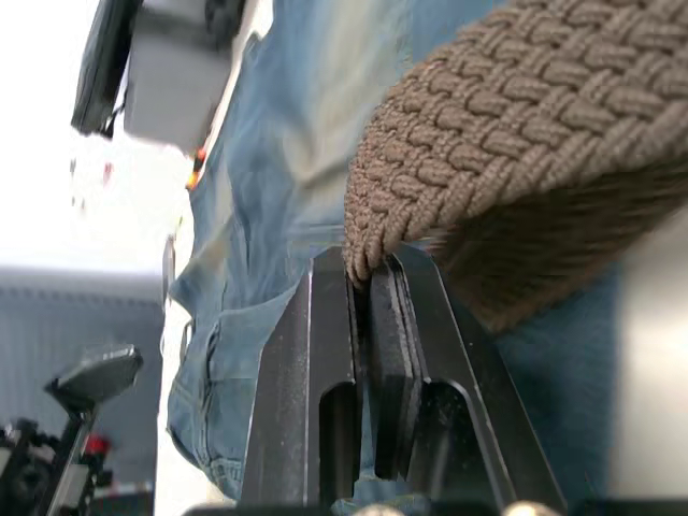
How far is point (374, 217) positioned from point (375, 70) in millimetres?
163

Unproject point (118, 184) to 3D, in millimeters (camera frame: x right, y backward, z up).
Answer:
(-425, -786, 135)

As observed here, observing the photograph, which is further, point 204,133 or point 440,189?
point 204,133

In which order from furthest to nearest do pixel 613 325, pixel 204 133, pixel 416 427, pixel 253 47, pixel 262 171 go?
pixel 204 133
pixel 253 47
pixel 262 171
pixel 613 325
pixel 416 427

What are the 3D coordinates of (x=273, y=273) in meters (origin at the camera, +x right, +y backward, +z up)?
(-0.045, -0.265, -0.011)

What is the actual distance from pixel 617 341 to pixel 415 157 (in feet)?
0.19

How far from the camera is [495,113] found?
59mm

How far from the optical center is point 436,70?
0.07 m

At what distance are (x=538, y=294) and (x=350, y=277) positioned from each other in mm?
46

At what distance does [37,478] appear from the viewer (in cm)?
19.6

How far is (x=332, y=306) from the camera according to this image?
6.7 cm

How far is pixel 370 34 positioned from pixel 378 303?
188 mm

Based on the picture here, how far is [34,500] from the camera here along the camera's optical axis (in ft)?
0.62

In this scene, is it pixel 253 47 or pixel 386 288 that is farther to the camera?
pixel 253 47

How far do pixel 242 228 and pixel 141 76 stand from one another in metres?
0.41

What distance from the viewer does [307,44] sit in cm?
29.1

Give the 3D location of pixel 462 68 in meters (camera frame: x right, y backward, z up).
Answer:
(0.018, -0.065, 0.029)

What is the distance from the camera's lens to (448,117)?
6.3cm

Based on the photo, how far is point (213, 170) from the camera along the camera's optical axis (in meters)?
0.51

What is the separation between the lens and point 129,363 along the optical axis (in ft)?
0.67

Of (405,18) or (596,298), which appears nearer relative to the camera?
(596,298)

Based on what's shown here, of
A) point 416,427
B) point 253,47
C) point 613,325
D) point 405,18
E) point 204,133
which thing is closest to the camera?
point 416,427

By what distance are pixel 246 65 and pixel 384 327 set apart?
46.0cm
